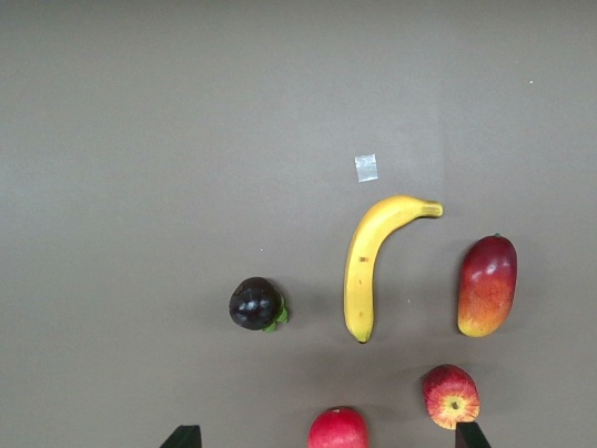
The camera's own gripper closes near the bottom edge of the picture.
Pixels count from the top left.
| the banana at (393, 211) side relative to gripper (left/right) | right |
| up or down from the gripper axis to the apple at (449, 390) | down |
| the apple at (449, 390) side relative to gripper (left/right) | right |
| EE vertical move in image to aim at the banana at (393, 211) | up |
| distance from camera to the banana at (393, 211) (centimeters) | 49.5 |
